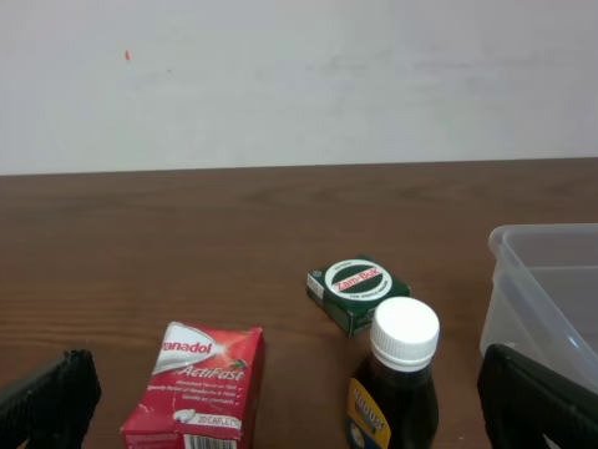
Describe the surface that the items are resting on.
The items are on a dark brown wooden-looking surface.
Which sits further from the lens, the small green box at x=351, y=291 or the surface at x=60, y=150?
the surface at x=60, y=150
Depth to the white cap at x=405, y=329, please.
roughly 18cm
Tell me the distance from the camera to the red packet at x=198, y=387.
roughly 24cm
The white cap at x=405, y=329 and the red packet at x=198, y=387: distance?
roughly 13cm
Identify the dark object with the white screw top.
It is a dark bottle with a yellow and blue label.
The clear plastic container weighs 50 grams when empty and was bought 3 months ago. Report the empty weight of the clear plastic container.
The clear plastic container weighs 50 grams when empty.
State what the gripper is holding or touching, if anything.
The gripper does not appear to be holding anything.
